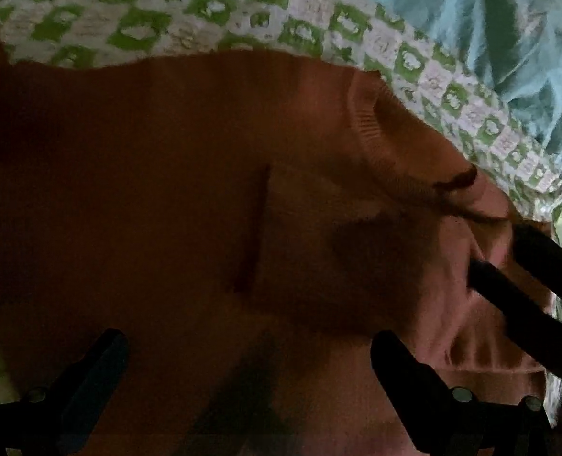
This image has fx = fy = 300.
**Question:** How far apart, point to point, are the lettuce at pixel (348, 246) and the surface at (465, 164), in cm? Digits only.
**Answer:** No lettuce in view.

**Question:** In this picture, how far from the camera is the sweater at pixel (160, 193), in cm? Digits only.
**Answer:** 13.4

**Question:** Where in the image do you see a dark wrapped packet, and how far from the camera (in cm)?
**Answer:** Not in the image.

